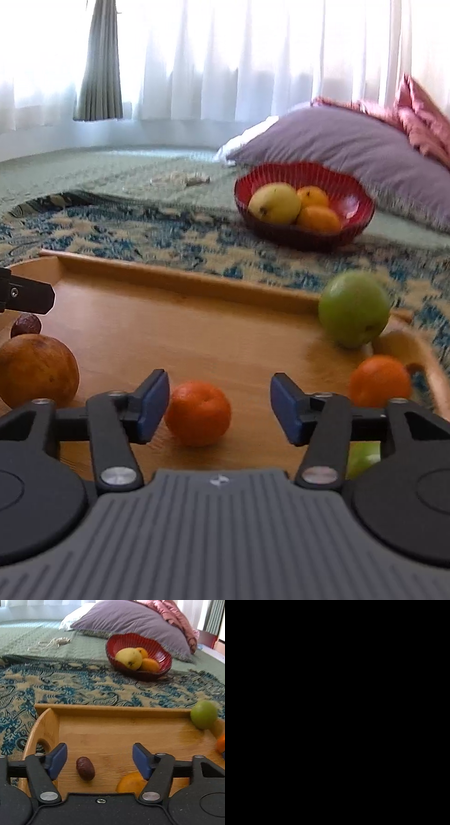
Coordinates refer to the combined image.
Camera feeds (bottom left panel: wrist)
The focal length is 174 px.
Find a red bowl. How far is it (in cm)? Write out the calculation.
Pixel: (158, 651)
Opposite edges: (105, 645), (170, 668)
Span in pixels = √((170 - 105)² + (668 - 645)²) = 69 px
Physical span ≈ 20.9 cm
Depth = focal length × physical span / span in pixels = 174 × 20.9 / 69 = 52.7 cm
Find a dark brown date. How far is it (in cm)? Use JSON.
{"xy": [85, 768], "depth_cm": 18.8}
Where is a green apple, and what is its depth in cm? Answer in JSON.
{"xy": [203, 714], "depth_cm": 28.4}
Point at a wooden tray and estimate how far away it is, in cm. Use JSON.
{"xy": [116, 708], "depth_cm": 29.7}
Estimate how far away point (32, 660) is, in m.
0.477
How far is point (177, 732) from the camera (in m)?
0.289
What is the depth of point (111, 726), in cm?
28.1
